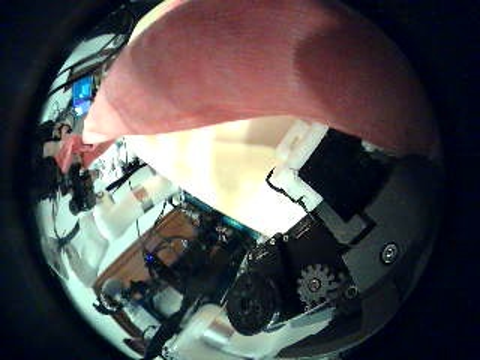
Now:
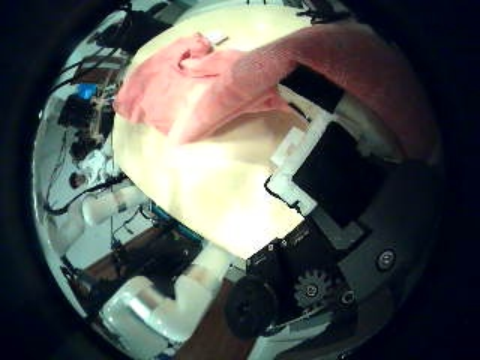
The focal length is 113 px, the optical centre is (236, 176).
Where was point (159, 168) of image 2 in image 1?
[203, 150]
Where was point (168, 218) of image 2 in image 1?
[210, 209]
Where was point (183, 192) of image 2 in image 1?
[253, 187]
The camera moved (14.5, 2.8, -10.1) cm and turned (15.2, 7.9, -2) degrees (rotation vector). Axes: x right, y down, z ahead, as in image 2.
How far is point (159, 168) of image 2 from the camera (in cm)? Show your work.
Match in image 1: (203, 150)
Lens distortion: too large to triangulate
Depth by eye ≈ 31.0 cm
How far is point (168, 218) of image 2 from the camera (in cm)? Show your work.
Match in image 1: (210, 209)
Lens distortion: too large to triangulate
Depth by eye ≈ 42.5 cm
